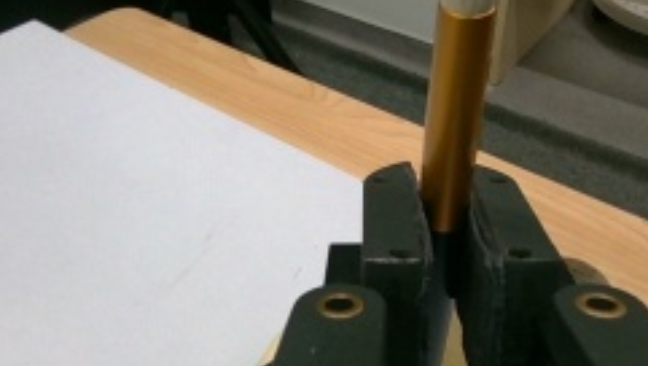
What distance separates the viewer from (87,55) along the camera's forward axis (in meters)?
0.540

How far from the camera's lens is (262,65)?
0.549 meters

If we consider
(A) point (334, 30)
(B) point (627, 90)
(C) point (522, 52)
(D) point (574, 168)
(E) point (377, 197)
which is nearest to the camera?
(E) point (377, 197)

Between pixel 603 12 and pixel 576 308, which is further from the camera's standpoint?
pixel 603 12

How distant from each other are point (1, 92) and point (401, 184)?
492 millimetres

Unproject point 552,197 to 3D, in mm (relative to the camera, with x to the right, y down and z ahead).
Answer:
(161, 10, 396)

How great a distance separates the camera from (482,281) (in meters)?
0.080

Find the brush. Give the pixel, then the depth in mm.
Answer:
(455, 111), 84 mm

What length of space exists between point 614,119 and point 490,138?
31.9cm

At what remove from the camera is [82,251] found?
1.205 ft

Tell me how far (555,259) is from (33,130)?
0.462 m

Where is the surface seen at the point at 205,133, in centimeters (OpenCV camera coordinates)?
(-8.6, -3.7, 44.6)

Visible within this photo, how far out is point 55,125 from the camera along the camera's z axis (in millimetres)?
466

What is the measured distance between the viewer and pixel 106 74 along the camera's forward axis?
516 millimetres

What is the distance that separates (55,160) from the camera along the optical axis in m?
0.435

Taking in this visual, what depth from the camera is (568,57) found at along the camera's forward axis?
5.391 ft

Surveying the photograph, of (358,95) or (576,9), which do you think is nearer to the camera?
(358,95)

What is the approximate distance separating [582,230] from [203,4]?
4.667 feet
